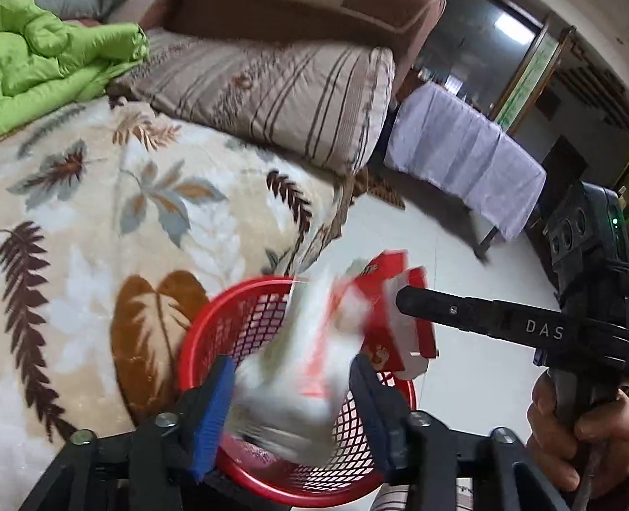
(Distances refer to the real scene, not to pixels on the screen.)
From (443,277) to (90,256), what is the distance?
145.9cm

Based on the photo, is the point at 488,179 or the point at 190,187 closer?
the point at 190,187

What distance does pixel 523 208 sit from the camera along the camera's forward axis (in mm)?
1562

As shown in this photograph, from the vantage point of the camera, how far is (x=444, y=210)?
210.8 cm

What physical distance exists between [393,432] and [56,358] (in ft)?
0.725

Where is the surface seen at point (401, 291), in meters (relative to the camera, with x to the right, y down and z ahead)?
(0.056, 0.022, 0.185)

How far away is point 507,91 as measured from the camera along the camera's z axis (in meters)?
2.217

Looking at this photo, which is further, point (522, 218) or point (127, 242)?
point (522, 218)

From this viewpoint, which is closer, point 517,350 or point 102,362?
point 102,362

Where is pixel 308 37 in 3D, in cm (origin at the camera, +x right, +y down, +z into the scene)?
(-0.2, -53.6, 58.4)

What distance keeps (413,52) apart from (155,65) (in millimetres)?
614

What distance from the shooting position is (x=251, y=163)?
0.446m

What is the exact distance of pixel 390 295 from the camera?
0.185 m

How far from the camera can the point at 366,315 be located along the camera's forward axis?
0.183 meters

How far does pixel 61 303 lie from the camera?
171 millimetres

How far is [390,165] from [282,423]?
1833 mm

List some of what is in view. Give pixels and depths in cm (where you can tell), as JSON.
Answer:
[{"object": "green quilt", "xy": [0, 64]}, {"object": "cloth-covered bench", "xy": [464, 156], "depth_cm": 159.1}, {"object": "red mesh basket", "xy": [269, 481]}, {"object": "striped pillow", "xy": [275, 93], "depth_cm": 49.8}]

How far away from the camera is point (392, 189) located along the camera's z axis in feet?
5.986
